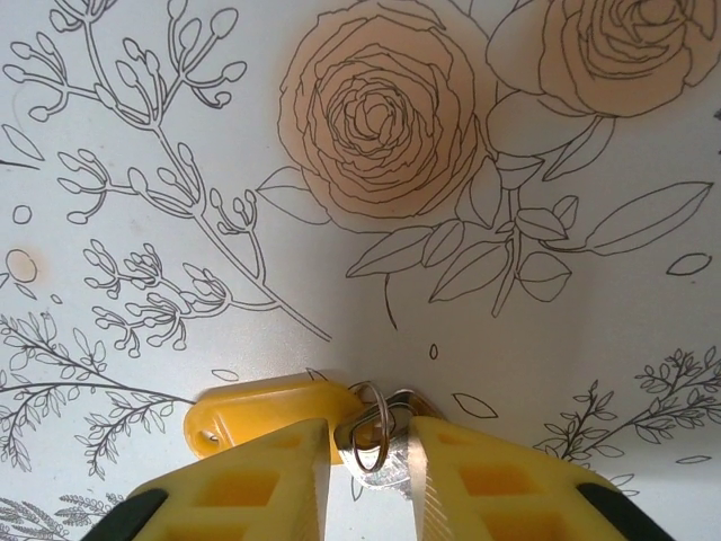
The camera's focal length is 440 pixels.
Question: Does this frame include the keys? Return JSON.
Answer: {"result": true}

